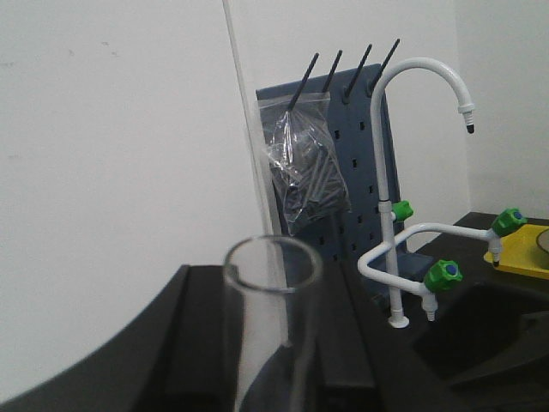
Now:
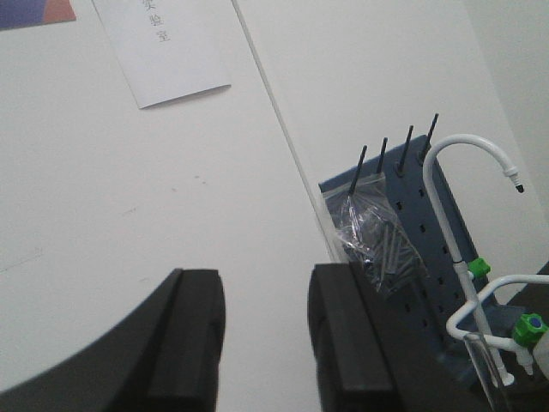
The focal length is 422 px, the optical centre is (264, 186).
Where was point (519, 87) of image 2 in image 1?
[480, 37]
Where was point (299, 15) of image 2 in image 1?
out of view
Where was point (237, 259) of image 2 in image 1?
[143, 156]
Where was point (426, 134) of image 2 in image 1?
[381, 63]
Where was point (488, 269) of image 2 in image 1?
[411, 213]
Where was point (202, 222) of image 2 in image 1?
[105, 102]
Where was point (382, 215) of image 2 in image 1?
[318, 139]
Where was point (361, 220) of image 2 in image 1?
[295, 140]
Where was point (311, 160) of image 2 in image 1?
[252, 61]
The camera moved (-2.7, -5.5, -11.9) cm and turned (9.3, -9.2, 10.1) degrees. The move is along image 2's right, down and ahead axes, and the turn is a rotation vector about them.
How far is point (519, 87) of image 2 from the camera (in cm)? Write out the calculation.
Same point in image 1: (480, 37)
Lens distortion: small
Without the rotation = (480, 37) rotated by (-9.3, 9.2, -10.1) degrees = (533, 58)
Disparity in y = 58 - 87 = -29 px
Pixels from centre = 58 - 186 = -128 px
Depth = (focal length · move down - pixels from centre · move ahead) / disparity = (422 · (-5.5) - (-128) · (-11.9)) / (-29) = (-2321 - 1523.2) / (-29) = -3844.2 / (-29) = 132.6 cm
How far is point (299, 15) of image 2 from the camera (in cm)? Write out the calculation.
Same point in image 1: out of view, so can't triangulate
Estimated depth ≈ 103.4 cm
